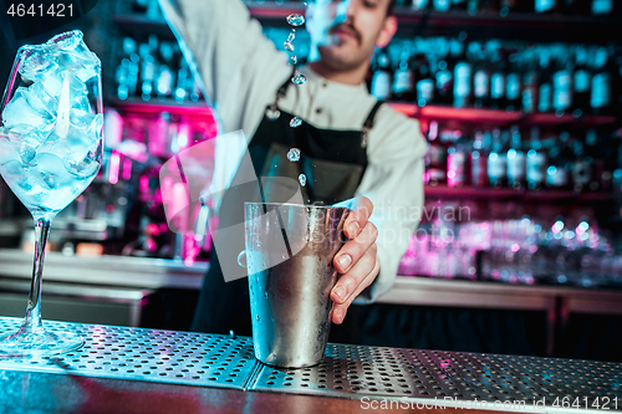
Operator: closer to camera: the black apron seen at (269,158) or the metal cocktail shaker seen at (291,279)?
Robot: The metal cocktail shaker.
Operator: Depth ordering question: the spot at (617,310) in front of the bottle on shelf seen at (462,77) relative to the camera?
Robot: Yes.
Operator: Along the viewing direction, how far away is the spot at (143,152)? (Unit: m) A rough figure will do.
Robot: 2.21 meters.
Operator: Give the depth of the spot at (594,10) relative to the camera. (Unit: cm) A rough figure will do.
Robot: 212 centimeters.
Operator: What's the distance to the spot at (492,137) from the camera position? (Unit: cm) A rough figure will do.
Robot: 232 centimeters.
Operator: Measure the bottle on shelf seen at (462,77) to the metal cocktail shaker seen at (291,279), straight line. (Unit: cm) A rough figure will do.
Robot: 174 centimeters.
